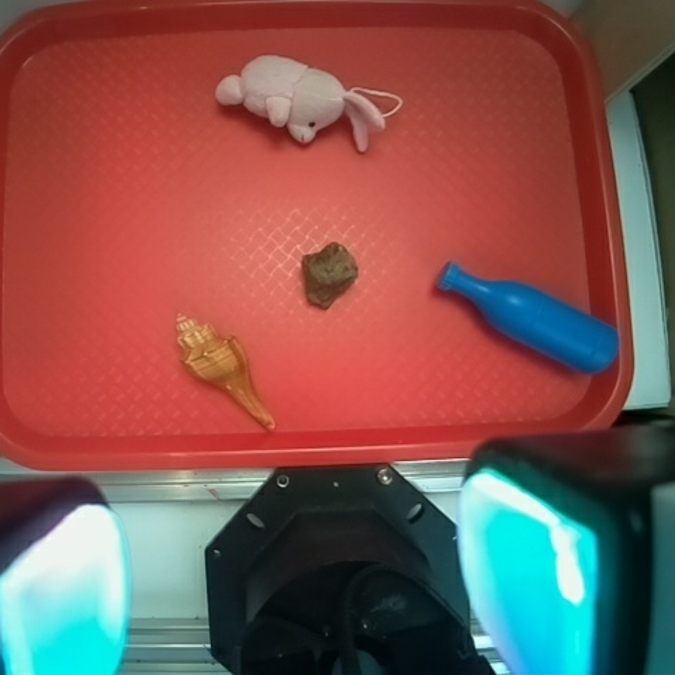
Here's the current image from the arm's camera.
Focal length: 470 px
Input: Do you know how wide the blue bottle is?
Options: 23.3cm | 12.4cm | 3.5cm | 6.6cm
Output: 3.5cm
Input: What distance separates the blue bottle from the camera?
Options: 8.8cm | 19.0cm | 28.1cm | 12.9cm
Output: 28.1cm
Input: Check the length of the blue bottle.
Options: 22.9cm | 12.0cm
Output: 12.0cm
